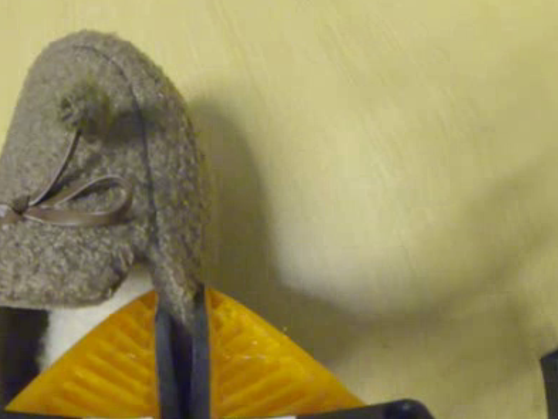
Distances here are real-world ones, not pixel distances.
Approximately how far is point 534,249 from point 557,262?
0.060ft

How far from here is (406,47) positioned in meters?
0.274

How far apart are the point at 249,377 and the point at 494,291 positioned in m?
0.176

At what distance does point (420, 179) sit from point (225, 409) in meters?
0.196

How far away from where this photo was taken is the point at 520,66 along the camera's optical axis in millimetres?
261

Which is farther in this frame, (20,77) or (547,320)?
(20,77)

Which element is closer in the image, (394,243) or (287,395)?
(287,395)

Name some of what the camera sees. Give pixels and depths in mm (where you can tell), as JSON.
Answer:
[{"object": "pale wooden table", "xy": [433, 56], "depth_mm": 271}, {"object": "brown fuzzy shoe", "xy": [87, 183]}]

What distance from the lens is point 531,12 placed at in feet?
0.875

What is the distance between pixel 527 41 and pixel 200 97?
22.7 cm

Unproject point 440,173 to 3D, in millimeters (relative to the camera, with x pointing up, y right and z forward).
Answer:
(19, 93, 255)

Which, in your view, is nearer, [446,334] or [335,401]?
[335,401]

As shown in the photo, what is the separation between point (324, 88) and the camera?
0.907 feet

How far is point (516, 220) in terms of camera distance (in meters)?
0.242

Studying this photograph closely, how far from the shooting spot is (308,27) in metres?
0.288

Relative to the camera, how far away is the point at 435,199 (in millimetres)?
252

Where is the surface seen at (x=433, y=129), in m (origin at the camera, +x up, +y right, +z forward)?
(0.049, 0.092, 0.261)

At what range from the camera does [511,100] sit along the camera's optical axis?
258 mm
